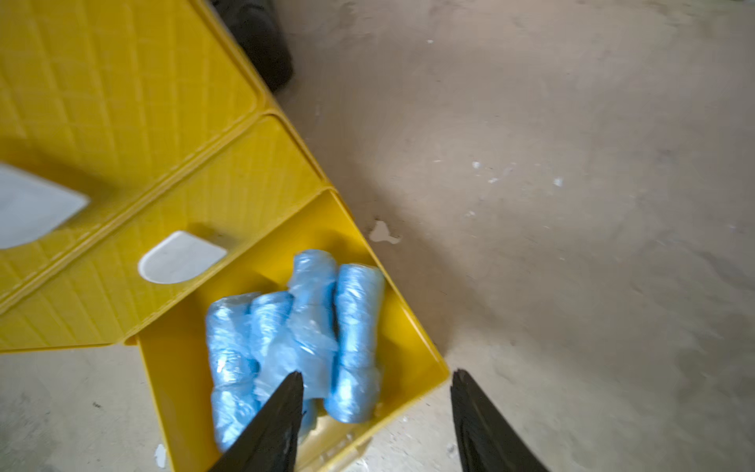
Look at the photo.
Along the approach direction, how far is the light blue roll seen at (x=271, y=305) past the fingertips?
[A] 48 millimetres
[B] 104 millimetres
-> B
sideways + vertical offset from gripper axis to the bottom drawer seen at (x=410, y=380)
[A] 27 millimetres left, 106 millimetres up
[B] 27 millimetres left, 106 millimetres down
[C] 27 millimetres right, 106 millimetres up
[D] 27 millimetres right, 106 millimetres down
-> D
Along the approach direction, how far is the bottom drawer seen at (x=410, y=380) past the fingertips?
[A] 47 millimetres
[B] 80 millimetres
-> B
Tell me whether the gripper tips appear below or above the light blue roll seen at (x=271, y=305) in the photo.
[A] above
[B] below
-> B
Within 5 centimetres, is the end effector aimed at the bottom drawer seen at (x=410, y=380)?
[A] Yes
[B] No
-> B
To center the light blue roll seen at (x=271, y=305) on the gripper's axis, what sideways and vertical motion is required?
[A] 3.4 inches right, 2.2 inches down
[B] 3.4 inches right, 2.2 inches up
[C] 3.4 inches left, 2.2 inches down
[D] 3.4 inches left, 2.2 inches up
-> C
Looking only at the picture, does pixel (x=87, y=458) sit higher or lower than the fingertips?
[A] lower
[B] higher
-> A
